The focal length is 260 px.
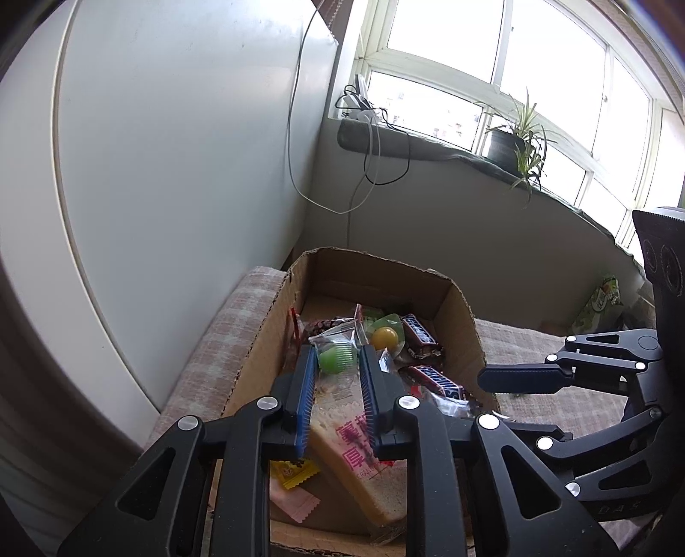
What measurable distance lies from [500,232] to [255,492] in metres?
0.794

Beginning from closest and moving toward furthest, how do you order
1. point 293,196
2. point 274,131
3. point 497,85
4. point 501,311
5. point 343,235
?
point 274,131 → point 293,196 → point 343,235 → point 501,311 → point 497,85

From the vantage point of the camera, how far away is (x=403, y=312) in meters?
0.303

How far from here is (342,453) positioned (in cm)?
13.3

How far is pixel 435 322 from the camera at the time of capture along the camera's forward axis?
294 millimetres

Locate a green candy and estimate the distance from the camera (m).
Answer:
(336, 360), 0.115 m

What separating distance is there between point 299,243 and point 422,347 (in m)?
0.574

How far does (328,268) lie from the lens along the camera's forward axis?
0.290 meters

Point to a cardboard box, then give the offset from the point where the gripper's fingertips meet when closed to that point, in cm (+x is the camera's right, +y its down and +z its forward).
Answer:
(465, 326), offset (12.1, 0.4, 9.8)

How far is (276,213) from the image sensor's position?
42.1 centimetres

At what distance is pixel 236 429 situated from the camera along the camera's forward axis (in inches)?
2.49

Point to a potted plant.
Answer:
(514, 146)

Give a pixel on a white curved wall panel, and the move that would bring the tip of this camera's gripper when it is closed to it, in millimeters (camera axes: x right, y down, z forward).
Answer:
(171, 150), offset (-109, -123, 0)

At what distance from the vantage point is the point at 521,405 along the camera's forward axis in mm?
221

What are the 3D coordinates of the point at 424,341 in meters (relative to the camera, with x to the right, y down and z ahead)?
(0.084, 0.055, 0.242)

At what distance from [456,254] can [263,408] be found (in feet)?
2.406

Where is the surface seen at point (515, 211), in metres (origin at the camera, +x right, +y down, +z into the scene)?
(0.502, -0.208, 0.603)

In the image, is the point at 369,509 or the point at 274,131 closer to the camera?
the point at 369,509

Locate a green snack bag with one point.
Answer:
(600, 300)

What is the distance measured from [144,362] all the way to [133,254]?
8.0 cm

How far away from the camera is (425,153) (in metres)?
0.566

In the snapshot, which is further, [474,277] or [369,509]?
[474,277]
